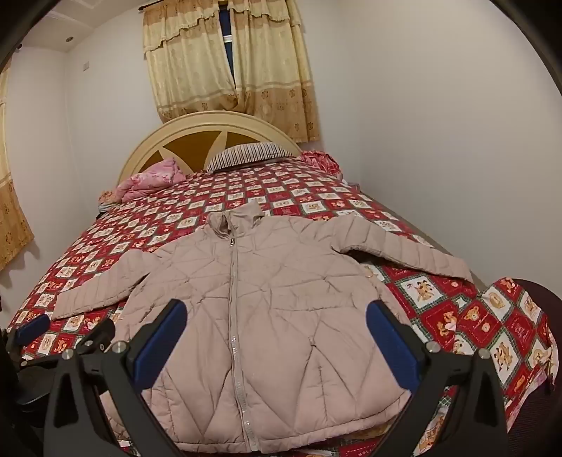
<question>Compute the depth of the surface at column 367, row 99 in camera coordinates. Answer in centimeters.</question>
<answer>149.0 cm or so.</answer>
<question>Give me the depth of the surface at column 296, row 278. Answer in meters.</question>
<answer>Roughly 0.387 m.</answer>
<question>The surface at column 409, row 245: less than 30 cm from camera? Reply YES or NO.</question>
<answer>NO.</answer>
